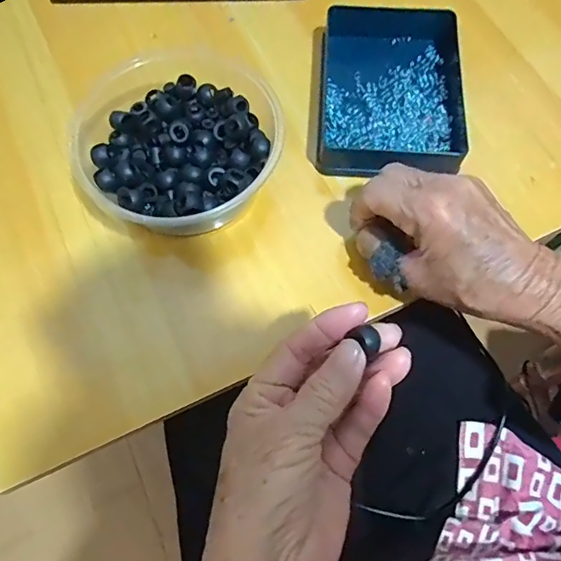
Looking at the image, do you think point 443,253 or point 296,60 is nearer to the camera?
point 443,253

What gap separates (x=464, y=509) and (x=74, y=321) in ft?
1.023

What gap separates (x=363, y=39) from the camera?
41.5 centimetres

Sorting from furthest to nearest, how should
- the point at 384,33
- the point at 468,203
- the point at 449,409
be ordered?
the point at 384,33 → the point at 449,409 → the point at 468,203

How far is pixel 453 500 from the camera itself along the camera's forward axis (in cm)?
36.4

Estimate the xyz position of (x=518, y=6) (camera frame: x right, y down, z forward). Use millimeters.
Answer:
(216, -248, 446)

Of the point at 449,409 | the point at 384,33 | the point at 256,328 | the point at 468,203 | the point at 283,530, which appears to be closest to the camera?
the point at 283,530

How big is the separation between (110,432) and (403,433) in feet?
0.731

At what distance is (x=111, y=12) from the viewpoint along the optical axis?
0.449m

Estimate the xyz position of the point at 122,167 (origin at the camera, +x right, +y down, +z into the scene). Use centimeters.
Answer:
(-10.9, -7.8, 33.1)

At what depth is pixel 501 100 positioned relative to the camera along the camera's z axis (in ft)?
1.348

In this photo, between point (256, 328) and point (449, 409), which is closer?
point (256, 328)

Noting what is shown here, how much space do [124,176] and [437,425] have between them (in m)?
0.294

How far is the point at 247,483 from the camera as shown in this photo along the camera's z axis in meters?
0.214

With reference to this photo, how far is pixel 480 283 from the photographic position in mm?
279

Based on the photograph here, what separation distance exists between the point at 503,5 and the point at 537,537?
1.442 feet

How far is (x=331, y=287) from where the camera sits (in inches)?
13.59

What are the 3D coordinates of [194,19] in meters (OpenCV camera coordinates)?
(-0.079, -0.241, 0.447)

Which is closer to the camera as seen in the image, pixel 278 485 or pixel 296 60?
pixel 278 485

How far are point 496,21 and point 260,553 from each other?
470 mm

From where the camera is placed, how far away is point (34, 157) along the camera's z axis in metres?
0.384

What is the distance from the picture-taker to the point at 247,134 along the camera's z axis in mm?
351

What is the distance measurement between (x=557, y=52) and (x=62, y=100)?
1.406 feet
